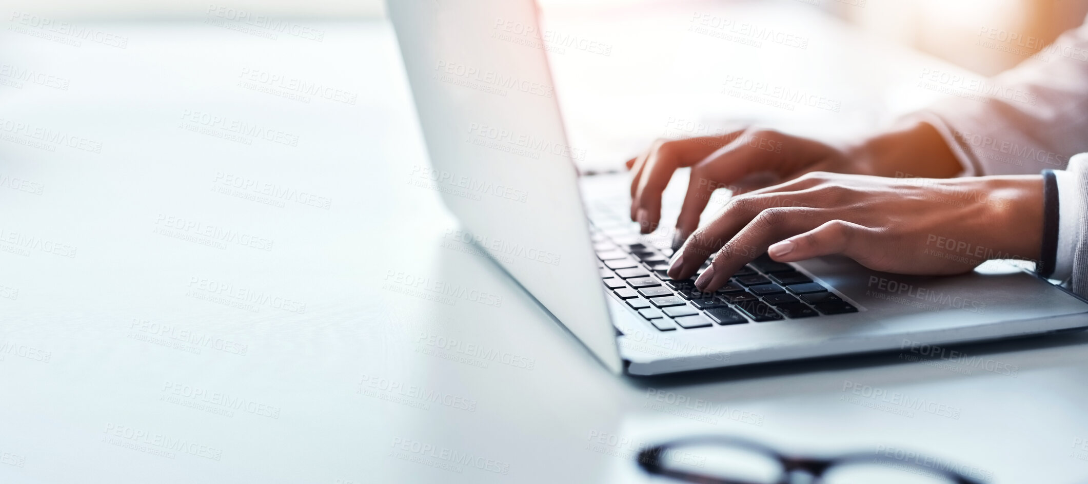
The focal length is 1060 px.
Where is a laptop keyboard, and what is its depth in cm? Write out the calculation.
Pixel: (690, 305)
Edges: (598, 261), (855, 311)
Size in pixels = sqrt((855 - 598)**2 + (311 - 261)**2) = 262 px
Physical size ~ 13.5 cm
Depth = focal length * physical size / size in pixels = 1060 * 13.5 / 262 = 54.6 cm
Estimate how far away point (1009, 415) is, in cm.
45.7
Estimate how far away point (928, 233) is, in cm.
57.1
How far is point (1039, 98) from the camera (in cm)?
73.5
